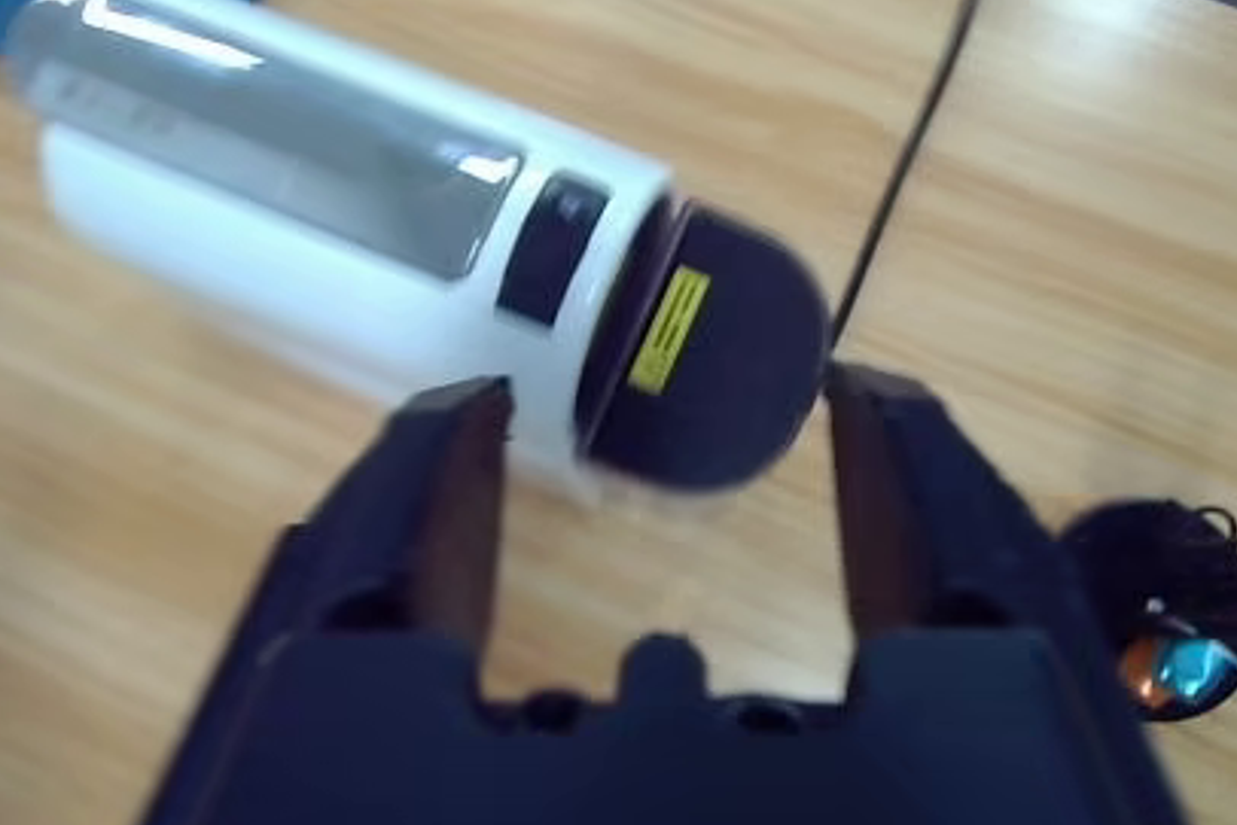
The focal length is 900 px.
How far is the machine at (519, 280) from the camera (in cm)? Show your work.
Actual size ≈ 28.3 cm
Opposite edges: (7, 42), (805, 414)
Apparent size = √((805 − 7)² + (414 − 42)²) = 880 px
Depth = focal length × actual size ÷ apparent size = 900 × 28.3 ÷ 880 = 28.9 cm
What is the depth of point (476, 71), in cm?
52.6
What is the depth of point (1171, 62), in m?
0.526
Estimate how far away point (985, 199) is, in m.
0.510
